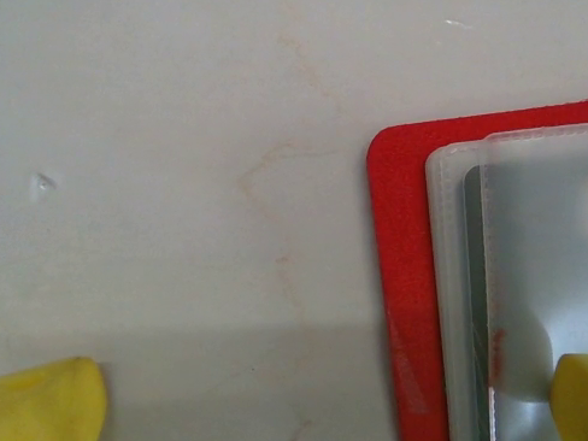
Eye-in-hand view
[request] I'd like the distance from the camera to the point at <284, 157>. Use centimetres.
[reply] 9.4
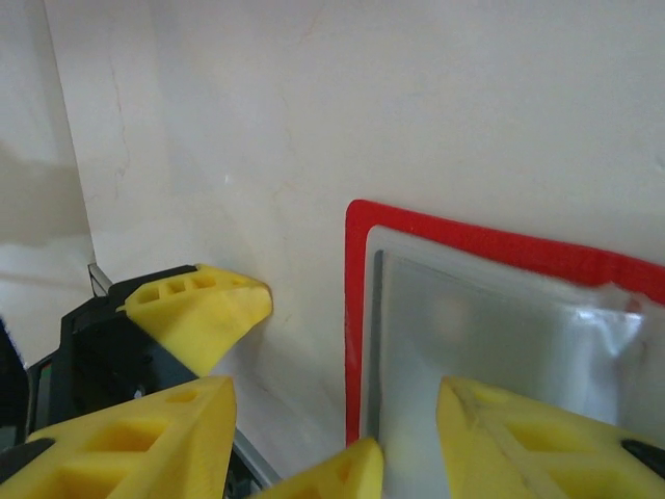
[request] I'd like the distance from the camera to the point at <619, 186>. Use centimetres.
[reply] 7.8
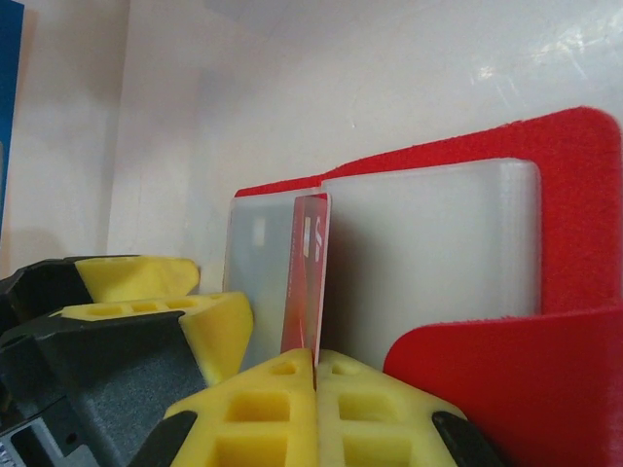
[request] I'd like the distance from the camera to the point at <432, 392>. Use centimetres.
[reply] 7.4
